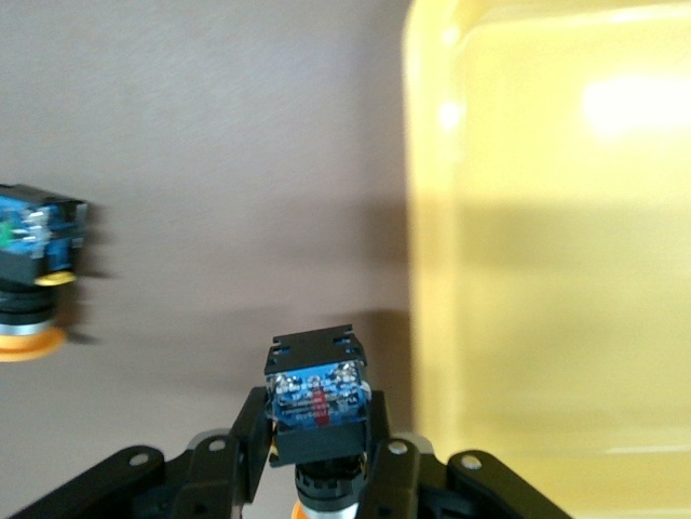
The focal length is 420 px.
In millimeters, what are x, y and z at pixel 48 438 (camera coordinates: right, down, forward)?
(-173, 102, 239)

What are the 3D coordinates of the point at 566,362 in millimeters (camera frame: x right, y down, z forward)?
(113, 53, 215)

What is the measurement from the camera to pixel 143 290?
0.214 metres

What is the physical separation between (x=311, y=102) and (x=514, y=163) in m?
0.097

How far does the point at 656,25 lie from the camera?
0.175 metres

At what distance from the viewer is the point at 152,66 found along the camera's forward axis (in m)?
0.187

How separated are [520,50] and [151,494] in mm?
209

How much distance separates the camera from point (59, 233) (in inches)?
7.42

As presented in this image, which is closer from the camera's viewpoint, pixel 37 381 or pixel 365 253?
pixel 365 253

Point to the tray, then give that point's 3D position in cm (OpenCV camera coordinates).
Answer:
(540, 270), at (9.4, 0.5, 20.3)

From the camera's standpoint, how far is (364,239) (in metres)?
0.203

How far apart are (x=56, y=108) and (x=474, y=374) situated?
24.2cm

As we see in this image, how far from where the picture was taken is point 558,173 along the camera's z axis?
19.2cm

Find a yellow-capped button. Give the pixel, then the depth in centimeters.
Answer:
(317, 396), 13.9 centimeters

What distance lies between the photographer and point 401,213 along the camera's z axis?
0.199 metres

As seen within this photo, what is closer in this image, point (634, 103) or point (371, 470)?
point (371, 470)

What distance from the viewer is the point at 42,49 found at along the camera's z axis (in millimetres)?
187

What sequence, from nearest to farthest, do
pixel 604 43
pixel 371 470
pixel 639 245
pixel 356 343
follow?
pixel 371 470, pixel 356 343, pixel 604 43, pixel 639 245

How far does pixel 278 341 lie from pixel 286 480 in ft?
0.400
